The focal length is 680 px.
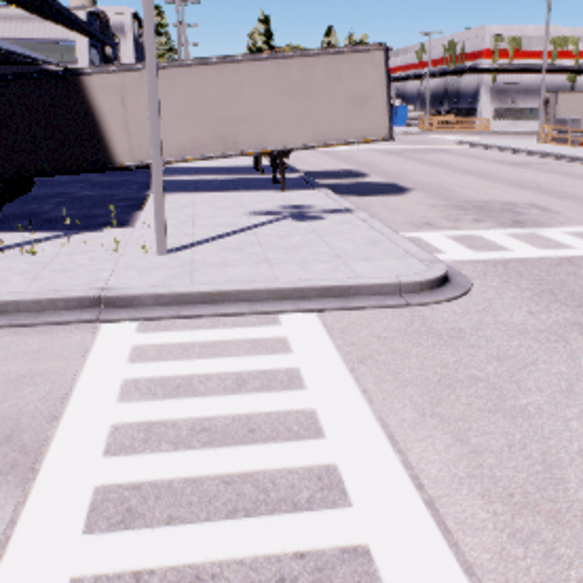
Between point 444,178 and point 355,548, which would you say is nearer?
point 355,548

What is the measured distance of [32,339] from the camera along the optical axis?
28.0 ft

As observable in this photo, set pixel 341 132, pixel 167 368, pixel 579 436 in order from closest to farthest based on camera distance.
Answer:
pixel 579 436
pixel 167 368
pixel 341 132

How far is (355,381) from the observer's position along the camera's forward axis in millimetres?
7130

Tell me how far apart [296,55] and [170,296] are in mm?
12049

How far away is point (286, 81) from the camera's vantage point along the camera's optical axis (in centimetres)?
1946

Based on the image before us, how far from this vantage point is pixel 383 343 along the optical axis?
8240 millimetres

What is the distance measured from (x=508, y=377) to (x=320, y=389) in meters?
2.04

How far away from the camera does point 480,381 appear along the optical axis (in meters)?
7.07

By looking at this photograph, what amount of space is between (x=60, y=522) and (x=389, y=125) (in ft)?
56.9

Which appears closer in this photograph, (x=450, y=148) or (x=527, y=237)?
(x=527, y=237)

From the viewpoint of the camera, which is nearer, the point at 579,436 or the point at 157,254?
the point at 579,436

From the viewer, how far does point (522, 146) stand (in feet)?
139

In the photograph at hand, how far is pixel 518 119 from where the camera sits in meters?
73.4

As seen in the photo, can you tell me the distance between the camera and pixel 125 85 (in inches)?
746

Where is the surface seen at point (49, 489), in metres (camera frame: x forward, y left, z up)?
(5.26, 1.81, -1.48)

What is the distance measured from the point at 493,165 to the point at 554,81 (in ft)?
158

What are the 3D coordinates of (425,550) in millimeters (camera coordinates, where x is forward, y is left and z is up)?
(4440, -886, -1682)

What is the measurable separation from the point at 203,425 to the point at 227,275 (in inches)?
178

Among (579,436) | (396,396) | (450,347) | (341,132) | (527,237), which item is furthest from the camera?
(341,132)

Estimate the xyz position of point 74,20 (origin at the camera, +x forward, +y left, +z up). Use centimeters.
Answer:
(2239, 710, 901)

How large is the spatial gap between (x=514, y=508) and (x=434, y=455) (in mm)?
884

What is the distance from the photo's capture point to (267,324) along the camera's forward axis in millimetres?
9007
